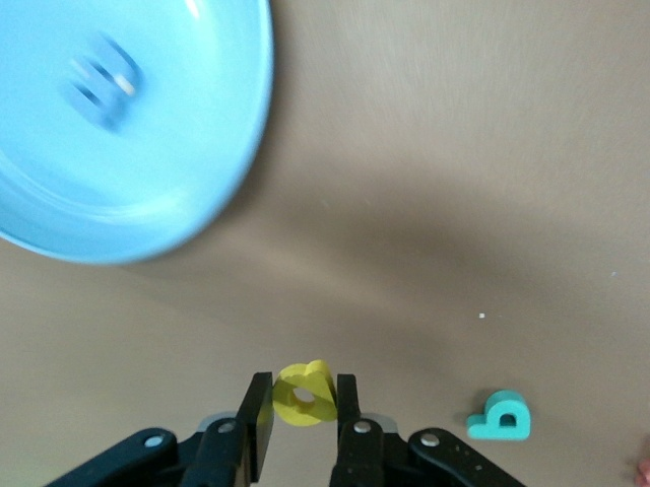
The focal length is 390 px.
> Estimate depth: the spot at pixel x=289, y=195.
19.8cm.
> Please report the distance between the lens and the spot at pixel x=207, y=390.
24.4cm.
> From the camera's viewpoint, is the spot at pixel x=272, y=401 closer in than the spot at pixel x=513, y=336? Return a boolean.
True
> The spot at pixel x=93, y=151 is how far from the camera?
19.9cm.
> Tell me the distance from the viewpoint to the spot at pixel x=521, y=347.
20.4cm.
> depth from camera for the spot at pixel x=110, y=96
18.8cm.
